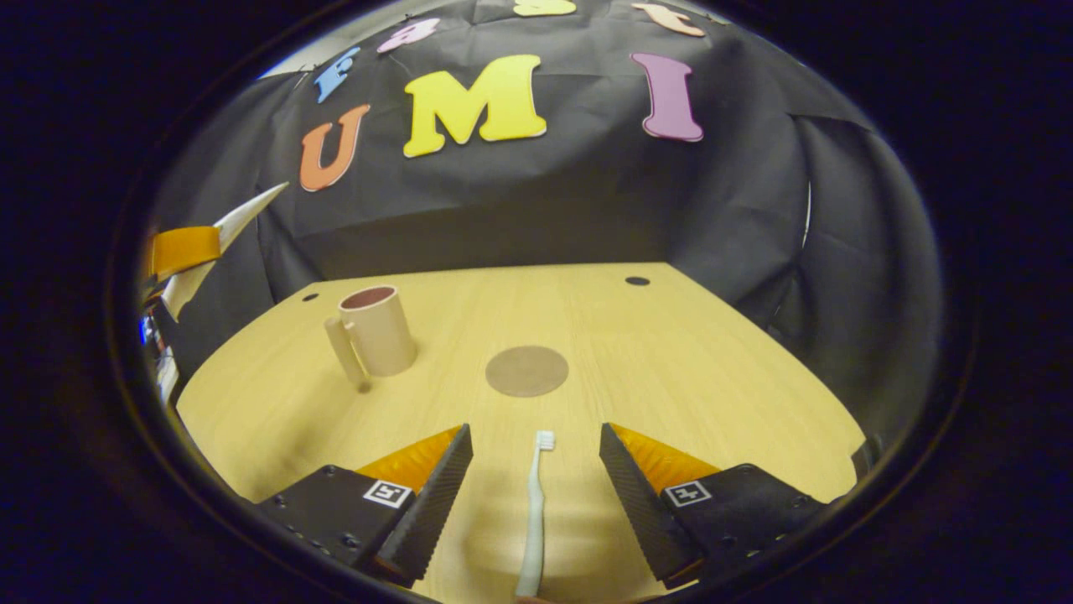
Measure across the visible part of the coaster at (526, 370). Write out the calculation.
Real size ≈ 8.9 cm
Opposite edges: (486, 371), (567, 371)
Size in the image = 567 - 486 = 81 px
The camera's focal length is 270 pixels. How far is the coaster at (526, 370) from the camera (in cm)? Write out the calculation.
Distance = focal length * real size / size in the image = 270 * 8.9 / 81 = 29.7 cm
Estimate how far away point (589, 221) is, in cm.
58.7
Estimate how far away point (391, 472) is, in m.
0.079
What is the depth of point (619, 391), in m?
0.255
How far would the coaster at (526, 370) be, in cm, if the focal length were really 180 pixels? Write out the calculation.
Distance = focal length * real size / size in the image = 180 * 8.9 / 81 = 19.8 cm
